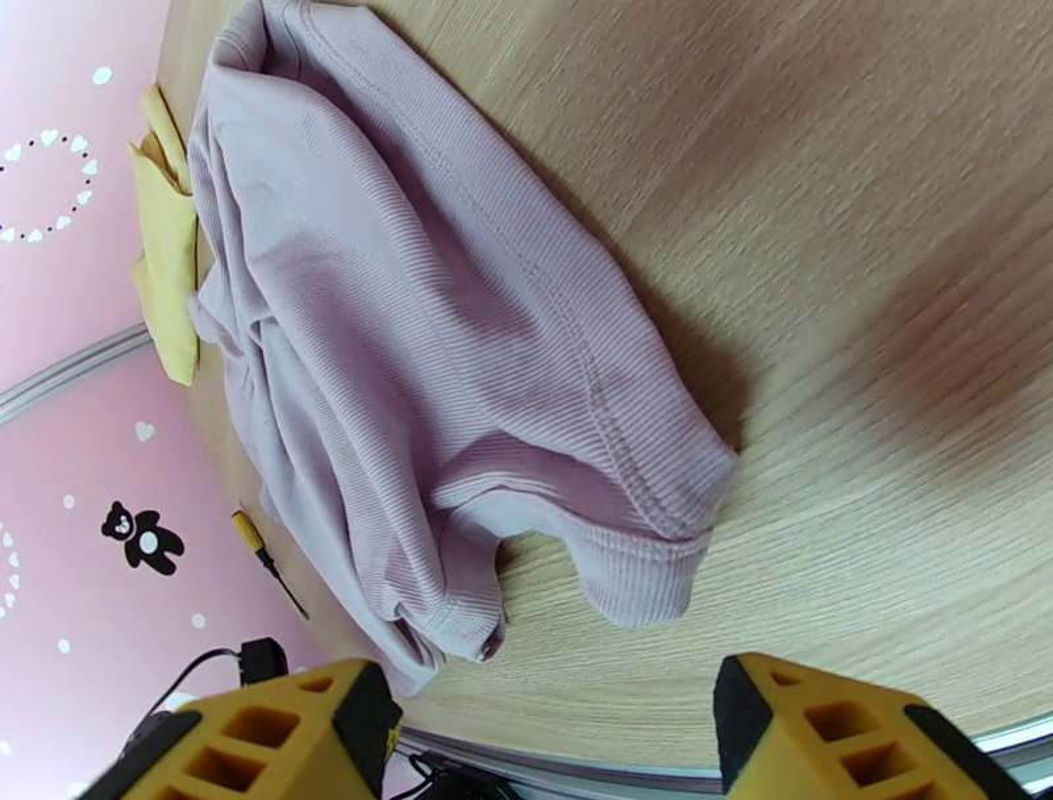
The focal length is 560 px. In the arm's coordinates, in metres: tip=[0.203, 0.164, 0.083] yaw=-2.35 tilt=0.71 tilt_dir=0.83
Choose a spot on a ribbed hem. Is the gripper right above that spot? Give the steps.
Ribbed hem: pixel (640, 575)
Spot straight below the gripper: (719, 521)
Gap right in the picture: about -0.013 m
Gap up in the picture: about -0.014 m
Picture right, in the arm's axes = (cos(yaw), sin(yaw)) = (cos(-2.35), sin(-2.35)) = (-0.703, -0.711)
Picture up, in the arm's axes = (-sin(yaw), cos(yaw)) = (0.711, -0.703)
Move = gap right * picture right + gap up * picture up = -0.013 * (-0.703, -0.711) + (-0.014) * (0.711, -0.703) = (-0.001, 0.019) m
Target = tip + move = (0.203, 0.164) + (-0.001, 0.019) = (0.202, 0.183) m
Distance to move = sqrt((-0.001)^2 + 0.019^2) = 0.019 m
Lined up (within 0.02 m)? 0.019 < 0.02, so yes
